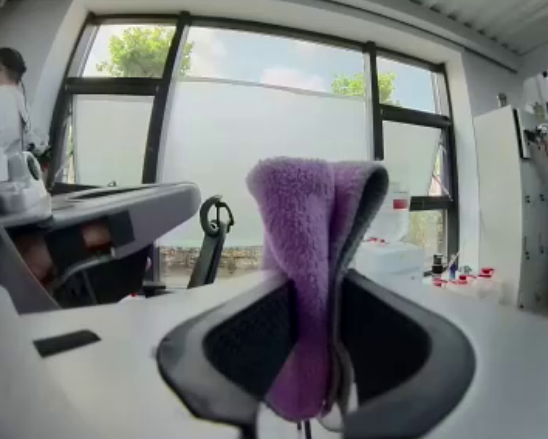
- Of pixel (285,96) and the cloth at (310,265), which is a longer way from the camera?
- Pixel (285,96)
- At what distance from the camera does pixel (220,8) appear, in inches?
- 53.5 in
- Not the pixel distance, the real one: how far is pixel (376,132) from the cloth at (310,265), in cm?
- 191.5 cm
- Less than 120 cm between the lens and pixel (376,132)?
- No
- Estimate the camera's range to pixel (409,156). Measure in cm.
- 180.4 cm
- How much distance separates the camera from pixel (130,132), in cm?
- 156.0 cm
